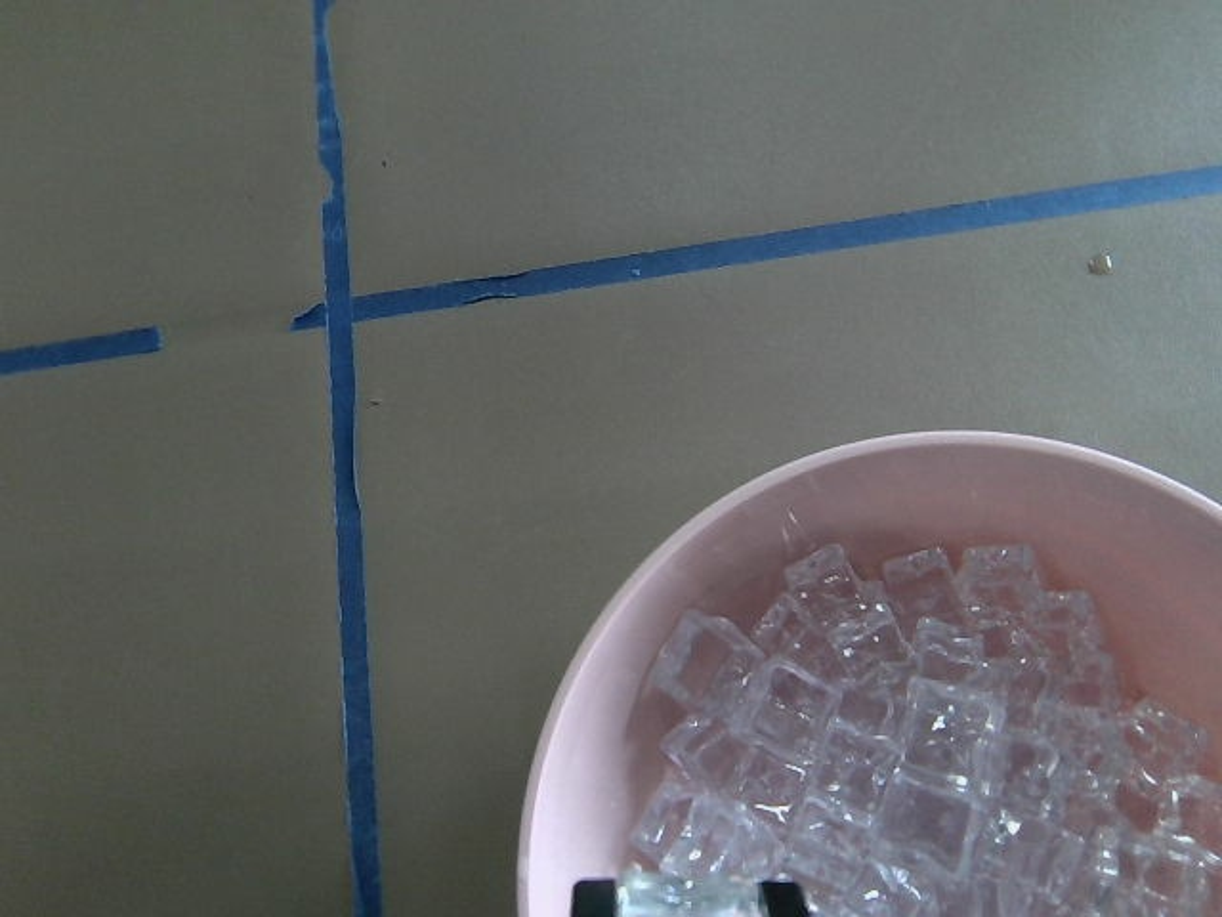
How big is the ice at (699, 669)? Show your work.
Physical span ~ 2.8 cm
Opposite edges: (678, 702), (731, 623)
Span in the image = sqrt((731 - 678)**2 + (702 - 623)**2) = 95 px
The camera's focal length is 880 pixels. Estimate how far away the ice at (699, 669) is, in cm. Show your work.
Depth = focal length * physical span / span in the image = 880 * 2.8 / 95 = 25.9 cm
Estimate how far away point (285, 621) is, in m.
0.319
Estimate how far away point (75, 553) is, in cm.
33.1
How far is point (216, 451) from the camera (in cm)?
33.3
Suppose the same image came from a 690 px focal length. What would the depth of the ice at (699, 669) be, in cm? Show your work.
Depth = focal length * physical span / span in the image = 690 * 2.8 / 95 = 20.3 cm
